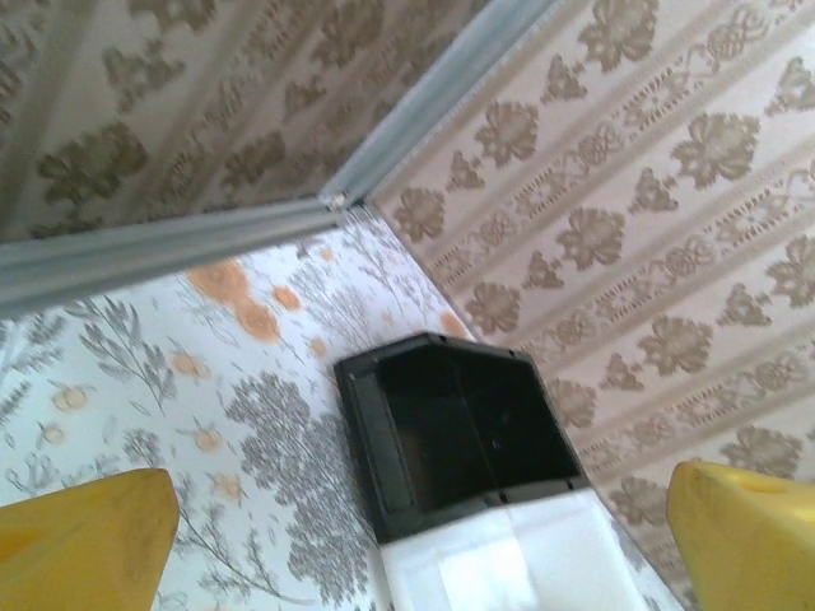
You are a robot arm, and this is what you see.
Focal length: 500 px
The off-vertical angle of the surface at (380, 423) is 36°.
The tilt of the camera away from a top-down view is 59°.
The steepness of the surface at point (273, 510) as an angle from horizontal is 0°.
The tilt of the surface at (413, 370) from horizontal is 90°.
